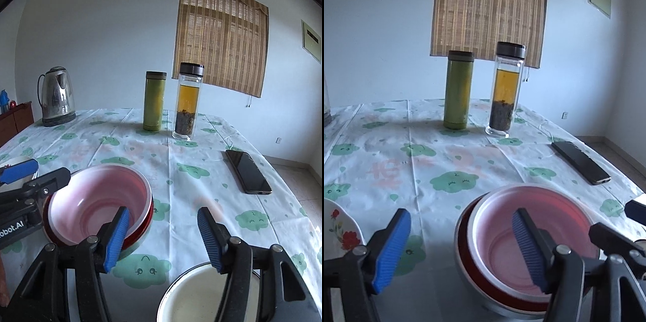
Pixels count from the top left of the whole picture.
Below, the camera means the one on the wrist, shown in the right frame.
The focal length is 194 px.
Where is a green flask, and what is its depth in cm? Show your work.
Position in the image: (458, 90)
Endpoints: (445, 89), (470, 91)
Apparent size = sqrt((470 - 445)^2 + (91 - 89)^2) = 25 px
Physical size ≈ 5.7 cm
Distance from the camera = focal length * physical size / apparent size = 194 * 5.7 / 25 = 44.2 cm
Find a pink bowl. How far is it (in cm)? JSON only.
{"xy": [500, 246], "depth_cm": 17.6}
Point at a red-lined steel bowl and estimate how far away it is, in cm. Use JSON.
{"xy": [482, 288], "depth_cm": 10.5}
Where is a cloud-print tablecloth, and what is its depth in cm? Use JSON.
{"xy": [416, 161], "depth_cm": 32.1}
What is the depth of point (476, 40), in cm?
155.9
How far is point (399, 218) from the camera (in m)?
0.104
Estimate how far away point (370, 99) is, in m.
1.554
